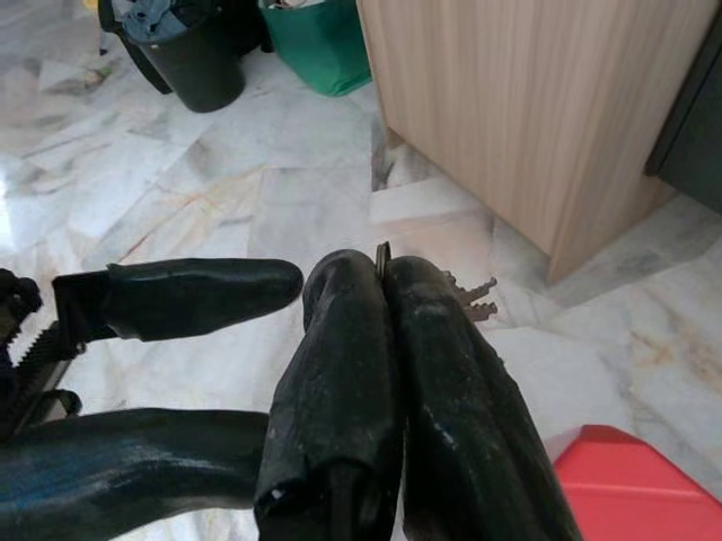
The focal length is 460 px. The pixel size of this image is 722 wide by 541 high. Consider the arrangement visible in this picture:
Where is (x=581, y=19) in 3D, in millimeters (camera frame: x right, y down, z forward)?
(244, -266, 484)

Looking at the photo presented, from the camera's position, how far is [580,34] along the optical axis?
49.6cm

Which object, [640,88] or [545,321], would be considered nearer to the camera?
[640,88]

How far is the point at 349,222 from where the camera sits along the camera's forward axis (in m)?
1.10

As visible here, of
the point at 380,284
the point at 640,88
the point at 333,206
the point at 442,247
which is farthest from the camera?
the point at 333,206

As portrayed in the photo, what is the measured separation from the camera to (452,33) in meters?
0.69

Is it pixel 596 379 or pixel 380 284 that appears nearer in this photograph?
pixel 380 284

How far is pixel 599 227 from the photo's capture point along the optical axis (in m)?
0.82

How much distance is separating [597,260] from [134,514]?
978 millimetres

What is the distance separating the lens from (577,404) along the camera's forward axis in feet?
2.56

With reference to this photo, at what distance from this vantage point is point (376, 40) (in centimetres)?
91.2

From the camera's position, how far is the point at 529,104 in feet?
2.09

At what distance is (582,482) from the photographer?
351 mm

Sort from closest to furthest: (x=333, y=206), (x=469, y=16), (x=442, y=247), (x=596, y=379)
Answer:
(x=469, y=16) < (x=596, y=379) < (x=442, y=247) < (x=333, y=206)

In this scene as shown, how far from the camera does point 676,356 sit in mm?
784

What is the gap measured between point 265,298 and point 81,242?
53.82 inches

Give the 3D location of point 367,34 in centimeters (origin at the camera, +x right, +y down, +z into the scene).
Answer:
(2.2, -47.9, 93.1)

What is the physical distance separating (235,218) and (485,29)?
79.3 centimetres

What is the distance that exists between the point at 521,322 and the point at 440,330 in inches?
34.41

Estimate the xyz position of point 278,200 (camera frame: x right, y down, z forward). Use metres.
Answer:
(-0.209, -0.174, 1.198)

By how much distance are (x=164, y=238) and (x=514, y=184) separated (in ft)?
2.99

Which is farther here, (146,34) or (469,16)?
(146,34)

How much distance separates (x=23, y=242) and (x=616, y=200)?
1576 mm
